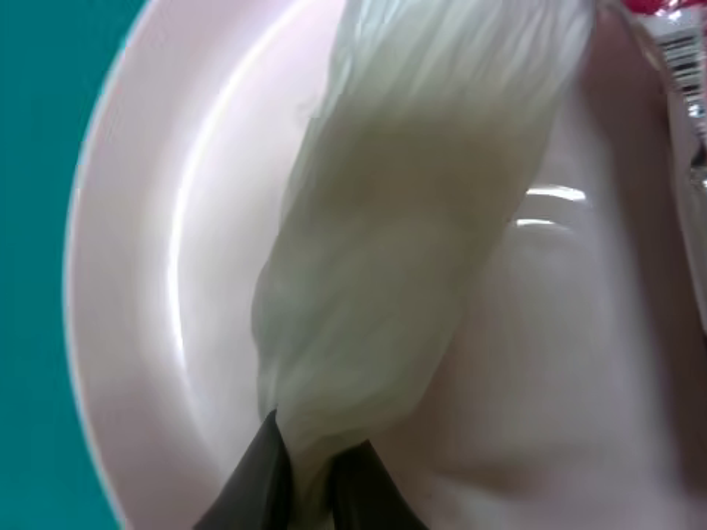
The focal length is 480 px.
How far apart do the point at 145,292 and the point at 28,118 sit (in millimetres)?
63

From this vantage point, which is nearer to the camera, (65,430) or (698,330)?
(698,330)

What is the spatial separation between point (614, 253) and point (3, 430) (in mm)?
161

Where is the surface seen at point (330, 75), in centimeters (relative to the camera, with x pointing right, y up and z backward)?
(-0.5, 3.9, -9.7)

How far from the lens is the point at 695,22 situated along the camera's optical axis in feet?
0.265

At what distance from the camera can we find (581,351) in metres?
0.099

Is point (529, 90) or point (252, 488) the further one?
point (529, 90)

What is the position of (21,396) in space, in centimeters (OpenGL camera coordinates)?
(-9.3, -3.7, -12.5)

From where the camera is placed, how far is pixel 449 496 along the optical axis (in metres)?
0.103

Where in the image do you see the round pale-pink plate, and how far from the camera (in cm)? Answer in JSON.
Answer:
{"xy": [181, 295], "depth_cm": 10.5}

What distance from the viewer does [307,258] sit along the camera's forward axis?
0.334 feet

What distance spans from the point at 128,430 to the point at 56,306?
4.5cm

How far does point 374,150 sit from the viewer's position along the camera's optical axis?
0.323 feet

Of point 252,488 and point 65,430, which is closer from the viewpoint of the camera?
point 252,488

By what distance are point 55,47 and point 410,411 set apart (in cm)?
12.6

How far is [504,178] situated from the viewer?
9.8 cm

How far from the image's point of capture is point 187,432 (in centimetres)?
10.6

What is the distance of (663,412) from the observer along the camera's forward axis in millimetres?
98

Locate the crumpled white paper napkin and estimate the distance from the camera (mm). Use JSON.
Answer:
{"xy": [416, 221], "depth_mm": 101}
